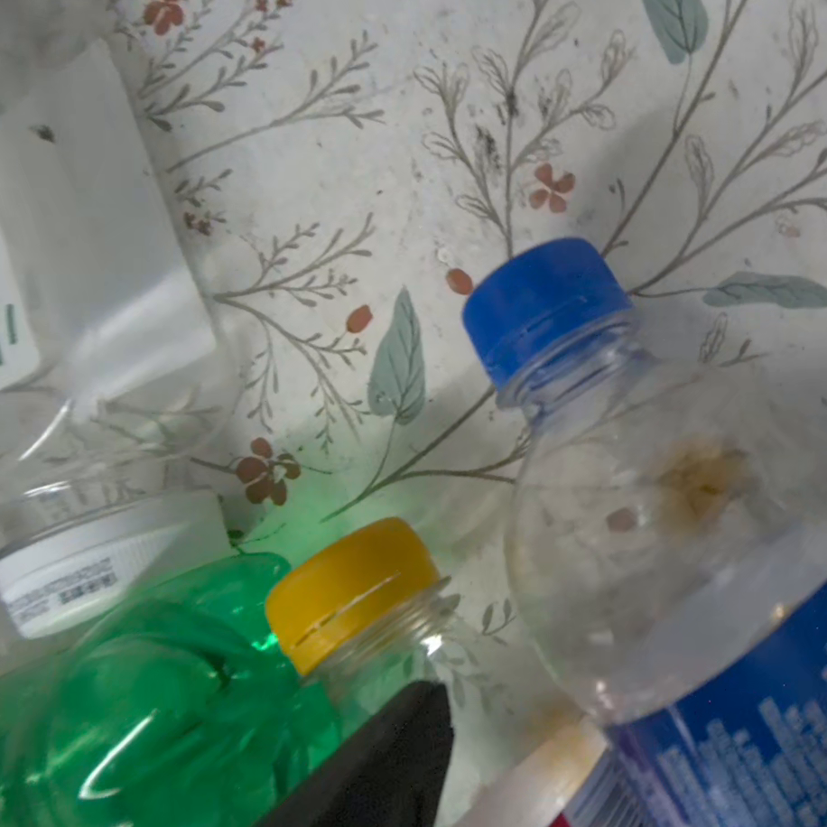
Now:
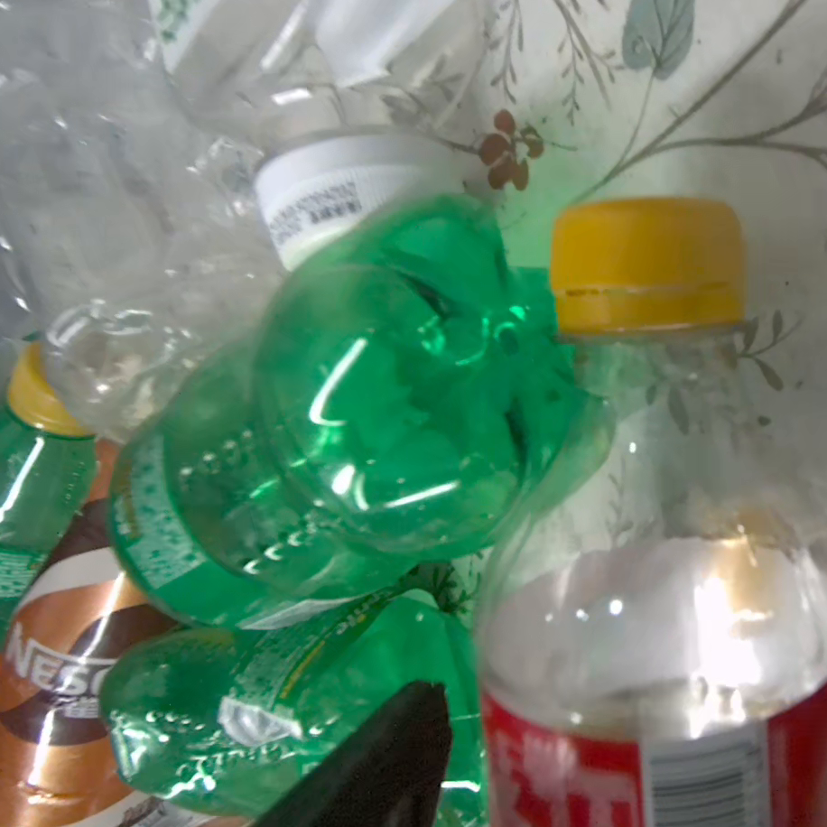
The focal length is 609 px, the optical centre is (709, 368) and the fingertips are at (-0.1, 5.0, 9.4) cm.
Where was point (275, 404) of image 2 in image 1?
[41, 781]
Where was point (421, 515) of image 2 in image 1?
out of view
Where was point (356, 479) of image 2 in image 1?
out of view
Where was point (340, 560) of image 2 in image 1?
out of view
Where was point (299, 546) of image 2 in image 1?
out of view
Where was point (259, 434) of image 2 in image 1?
[16, 807]
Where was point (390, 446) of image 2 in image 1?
[155, 814]
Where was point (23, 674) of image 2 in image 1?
out of view
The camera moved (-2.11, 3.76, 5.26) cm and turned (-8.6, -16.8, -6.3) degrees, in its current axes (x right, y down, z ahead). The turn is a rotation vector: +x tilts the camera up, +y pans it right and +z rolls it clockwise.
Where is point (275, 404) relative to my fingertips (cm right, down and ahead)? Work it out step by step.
Match in image 1: (41, 781)
Lens distortion: small, but non-square pixels can throw off triangulation
Depth by eye ≈ 9.7 cm
Right of the camera = (x − centre x) × depth ÷ focal length = (275 − 709) × 9.7 ÷ 609 = -6.9 cm
Down from the camera = (y − centre y) × depth ÷ focal length = (404 − 368) × 9.7 ÷ 609 = 0.6 cm
Offset = (right, down, depth) − fingertips = (-6.9, 0.6, 9.7) − (-0.1, 5.0, 9.4) = (-6.8, -4.4, 0.3) cm
Between the fingers? no
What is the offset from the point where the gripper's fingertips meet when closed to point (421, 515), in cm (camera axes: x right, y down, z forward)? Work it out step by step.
Match in image 1: out of view, so can't triangulate
Depth by eye ≈ 9.8 cm
Right of the camera ≈ -4.6 cm
Down from the camera ≈ 2.2 cm
Offset = (right, down, depth) − fingertips = (-4.6, 2.2, 9.8) − (-0.1, 5.0, 9.4) = (-4.5, -2.8, 0.4) cm
Between the fingers? no
